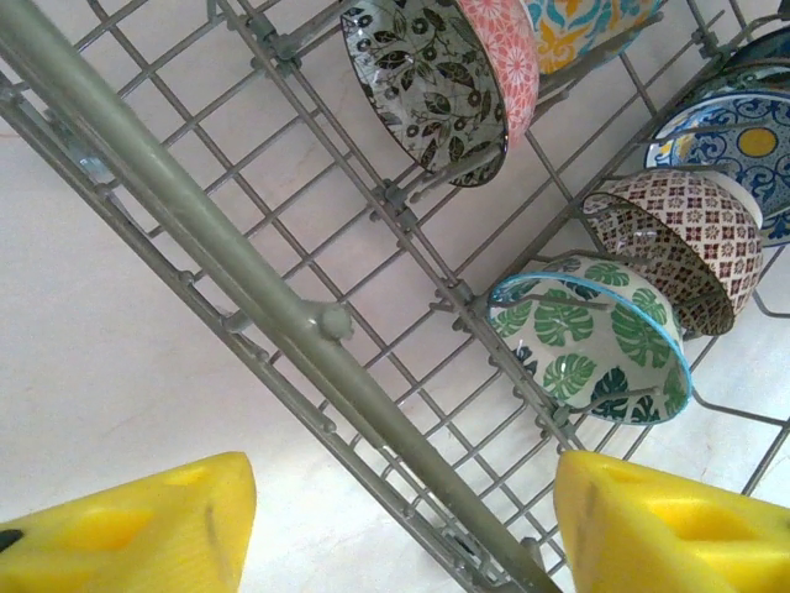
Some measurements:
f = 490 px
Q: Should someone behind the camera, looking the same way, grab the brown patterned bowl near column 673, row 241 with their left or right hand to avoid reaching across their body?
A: Right
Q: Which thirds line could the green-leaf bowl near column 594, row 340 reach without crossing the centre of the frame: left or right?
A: Right
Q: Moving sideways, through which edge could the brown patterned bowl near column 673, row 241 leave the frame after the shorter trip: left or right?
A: Right
